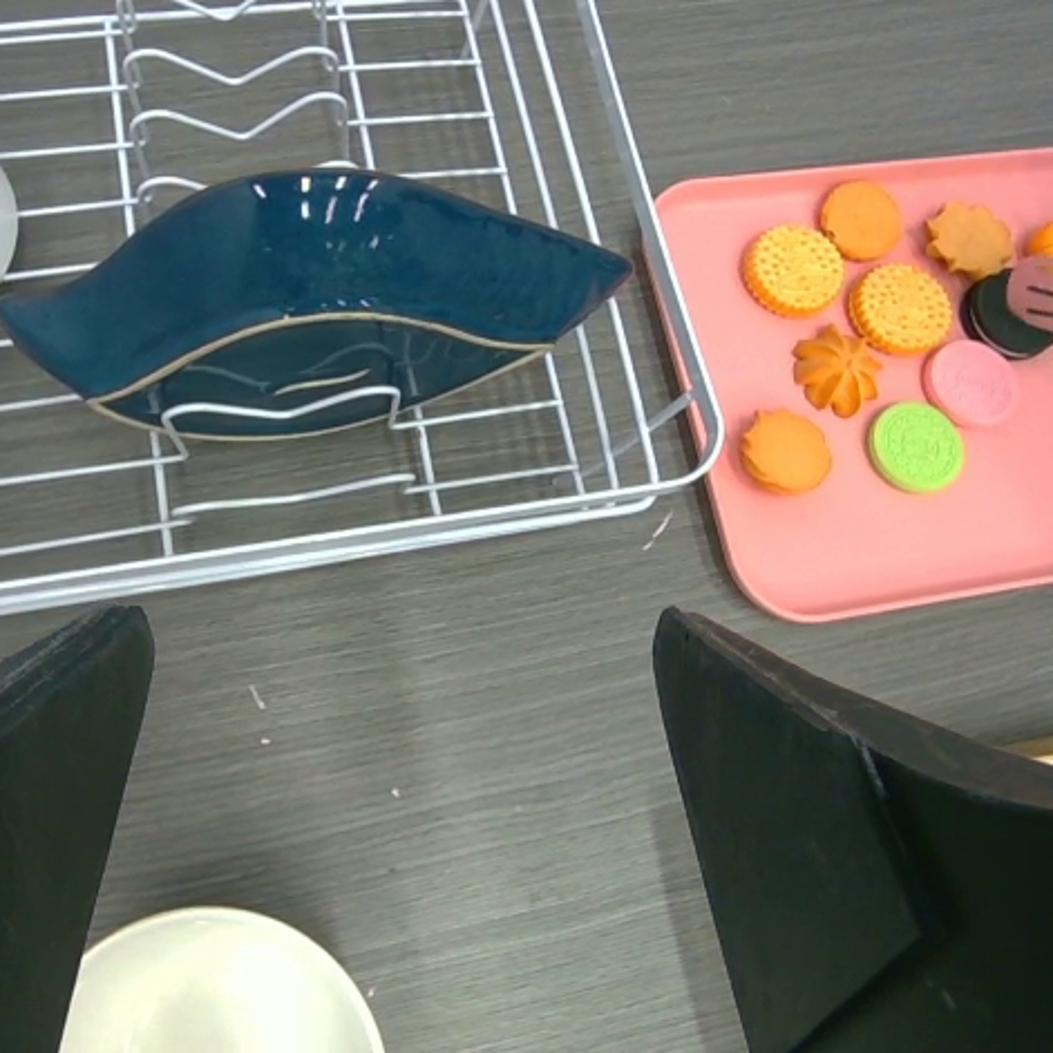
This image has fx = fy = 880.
Operator: Real-world size check: the dark blue wavy dish at pixel (280, 291) or the orange cookie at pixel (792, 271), which is smaller?
Robot: The orange cookie.
Operator: Toward the dark blue wavy dish at pixel (280, 291): must the orange cookie shift left or right in the frame?
Robot: Left.
Operator: Is the orange cookie a place that the dark blue wavy dish at pixel (280, 291) reaches by moving closer to the camera or farther from the camera?
Robot: Farther.
Operator: Relative to the pink tray at pixel (1036, 510), which way is the orange cookie in the photo: right or left?
Robot: Left.
Operator: From the camera's point of view, does the pink tray at pixel (1036, 510) need to move closer or farther to get to the dark blue wavy dish at pixel (280, 291)?
Robot: Closer.
Operator: Within the camera frame, is the pink tray at pixel (1036, 510) situated up or down from the dark blue wavy dish at pixel (280, 291)?
Robot: Down.
Operator: Does the pink tray at pixel (1036, 510) need to move down or up in the image so that it reaches the orange cookie?
Robot: Up.
